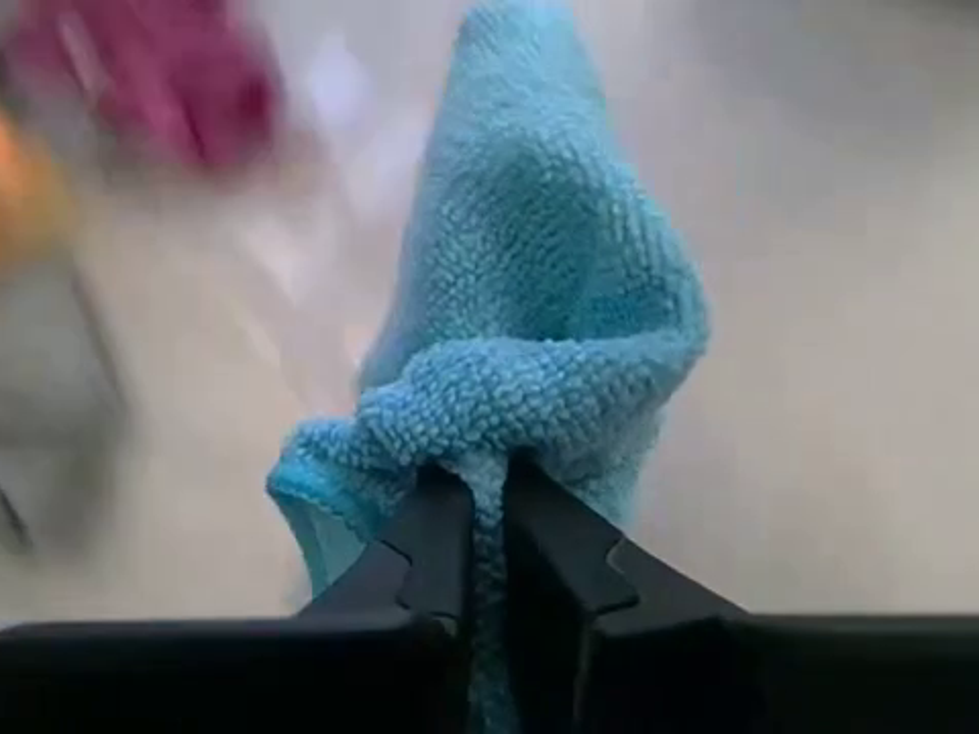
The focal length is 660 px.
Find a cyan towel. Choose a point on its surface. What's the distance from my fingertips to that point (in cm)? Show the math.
Where the fingertips would meet: pixel (486, 483), depth ≈ 10.9 cm
Cyan towel: pixel (451, 408), depth ≈ 9.6 cm
Ahead = object depth − fingertip depth = 9.6 − 10.9 = -1.3 cm
Right of the fingertips ≈ -0.6 cm
Down from the fingertips ≈ -1.3 cm
Total distance = √(ahead² + right² + down²) = √((-1.3)² + (-0.6)² + (-1.3)²) = 1.9 cm
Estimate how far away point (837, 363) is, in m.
0.240
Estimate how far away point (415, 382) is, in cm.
10.2
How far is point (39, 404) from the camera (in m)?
0.326
